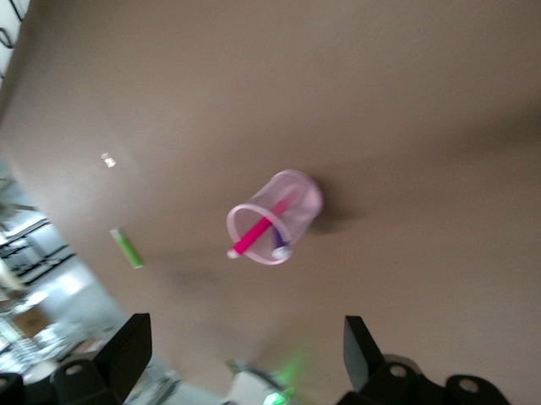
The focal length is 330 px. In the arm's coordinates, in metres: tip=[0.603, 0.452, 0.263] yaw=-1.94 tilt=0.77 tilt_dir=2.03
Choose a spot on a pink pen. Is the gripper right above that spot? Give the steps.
Pink pen: pixel (250, 236)
Going straight down, the gripper lands at: (396, 131)
Offset right in the picture ≈ -0.139 m
Offset up in the picture ≈ -0.154 m
Picture right, in the arm's axes = (cos(yaw), sin(yaw)) = (cos(-1.94), sin(-1.94)) = (-0.361, -0.933)
Picture up, in the arm's axes = (-sin(yaw), cos(yaw)) = (0.933, -0.361)
Move = offset right × picture right + offset up × picture up = -0.139 × (-0.361, -0.933) + (-0.154) × (0.933, -0.361) = (-0.094, 0.185) m
Goal = tip + move = (0.603, 0.452) + (-0.094, 0.185) = (0.509, 0.637) m
Length of the move = √((-0.094)² + 0.185²) = 0.208 m
Lined up (within 0.02 m)? 0.208 ≥ 0.02, so no
